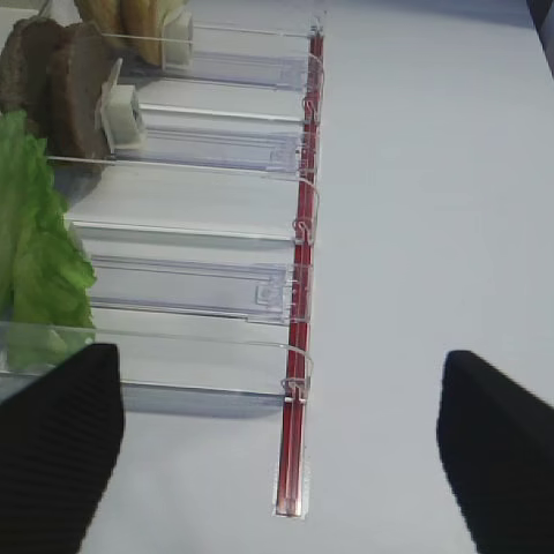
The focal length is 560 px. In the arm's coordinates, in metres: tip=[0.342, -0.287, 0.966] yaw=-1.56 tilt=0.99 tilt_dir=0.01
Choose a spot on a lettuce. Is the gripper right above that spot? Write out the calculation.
Lettuce: at (15, 248)
Spot straight below the gripper: (288, 526)
Gap right in the image ~ -0.132 m
Gap up in the image ~ 0.113 m
Image right, in the arm's axes = (cos(yaw), sin(yaw)) = (cos(-1.56), sin(-1.56)) = (0.011, -1.000)
Image up, in the arm's axes = (-sin(yaw), cos(yaw)) = (1.000, 0.011)
Move = gap right * image right + gap up * image up = -0.132 * (0.011, -1.000) + 0.113 * (1.000, 0.011) = (0.112, 0.133) m
Target = tip + move = (0.342, -0.287) + (0.112, 0.133) = (0.454, -0.154) m
Length of the move = sqrt(0.112**2 + 0.133**2) = 0.174 m
Lined up (within 0.02 m)? 0.174 >= 0.02, so no
